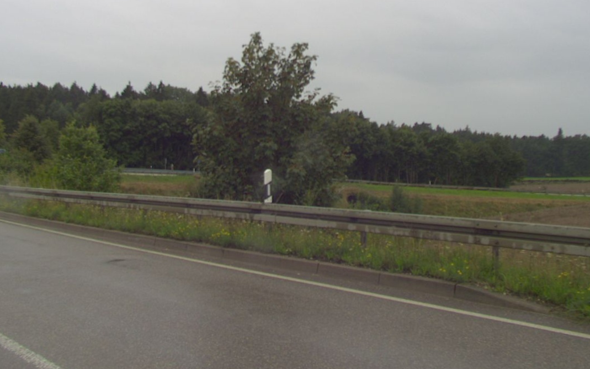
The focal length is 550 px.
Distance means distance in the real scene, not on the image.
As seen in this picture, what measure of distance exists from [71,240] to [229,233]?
3.73m

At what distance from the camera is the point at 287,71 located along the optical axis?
600 inches

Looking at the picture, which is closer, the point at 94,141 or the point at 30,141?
the point at 94,141

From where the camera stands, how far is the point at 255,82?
14.2m

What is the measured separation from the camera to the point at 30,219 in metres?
14.5

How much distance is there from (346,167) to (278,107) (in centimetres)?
323

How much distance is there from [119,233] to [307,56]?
7.55 meters

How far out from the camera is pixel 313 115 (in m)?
14.9

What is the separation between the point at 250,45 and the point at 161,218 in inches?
198

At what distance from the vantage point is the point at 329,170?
14.1 m

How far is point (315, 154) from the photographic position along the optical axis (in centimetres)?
1540

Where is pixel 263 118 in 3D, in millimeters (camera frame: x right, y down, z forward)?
(-840, -1722, 14721)

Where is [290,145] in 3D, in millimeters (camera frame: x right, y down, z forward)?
(-141, -1096, 15796)

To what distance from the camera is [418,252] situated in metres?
14.3

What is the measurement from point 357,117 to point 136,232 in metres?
6.85

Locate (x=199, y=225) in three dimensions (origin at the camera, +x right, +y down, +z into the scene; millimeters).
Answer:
(-1847, 769, 10634)

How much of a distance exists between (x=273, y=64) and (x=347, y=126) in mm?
2578

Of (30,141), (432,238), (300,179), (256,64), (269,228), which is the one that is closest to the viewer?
(432,238)

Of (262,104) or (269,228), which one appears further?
(262,104)

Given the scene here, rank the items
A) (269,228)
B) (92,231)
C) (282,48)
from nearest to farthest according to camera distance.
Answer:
(269,228) < (92,231) < (282,48)

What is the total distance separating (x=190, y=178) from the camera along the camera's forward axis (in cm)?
7926

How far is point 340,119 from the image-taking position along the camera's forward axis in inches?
590

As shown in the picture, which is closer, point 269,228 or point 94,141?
point 269,228
